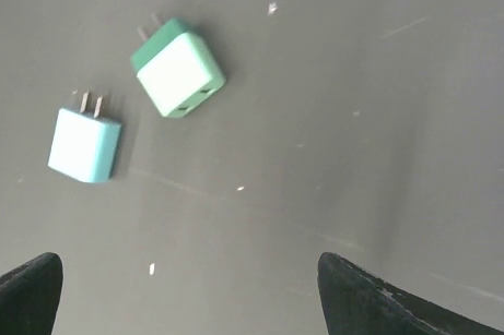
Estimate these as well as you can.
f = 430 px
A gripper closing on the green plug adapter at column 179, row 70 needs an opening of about 5 centimeters.
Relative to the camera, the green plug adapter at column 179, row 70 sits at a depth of 25 centimeters.
